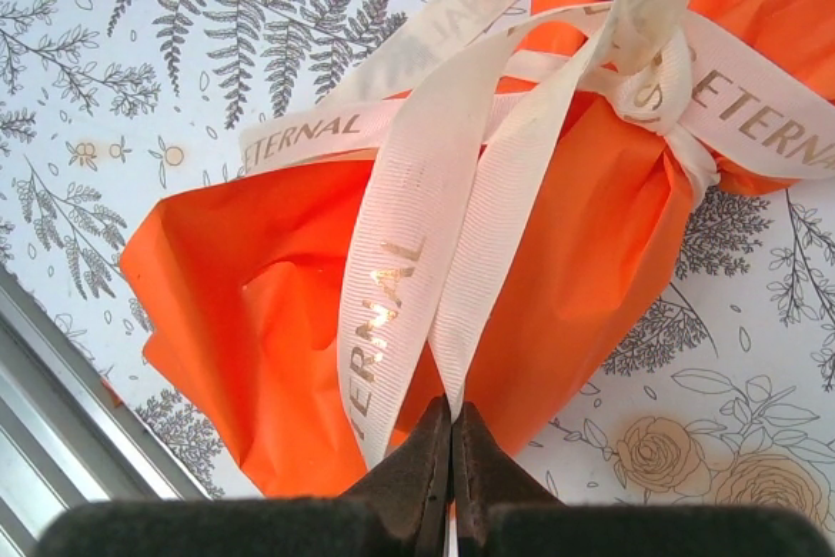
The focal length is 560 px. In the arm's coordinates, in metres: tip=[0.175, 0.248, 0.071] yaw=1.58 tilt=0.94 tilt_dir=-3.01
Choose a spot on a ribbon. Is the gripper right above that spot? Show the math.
Ribbon: pixel (416, 257)
Where the gripper would land: (483, 402)
Gap right in the image: about -0.004 m
Gap up in the image: about 0.037 m
Image right, in the arm's axes = (cos(yaw), sin(yaw)) = (cos(1.58), sin(1.58)) = (-0.009, 1.000)
Image up, in the arm's axes = (-sin(yaw), cos(yaw)) = (-1.000, -0.009)
Move = gap right * image right + gap up * image up = -0.004 * (-0.009, 1.000) + 0.037 * (-1.000, -0.009) = (-0.037, -0.004) m
Goal = tip + move = (0.175, 0.248) + (-0.037, -0.004) = (0.138, 0.244) m
Length of the move = sqrt((-0.037)^2 + (-0.004)^2) = 0.037 m
Lined up (within 0.02 m)? 0.037 >= 0.02, so no
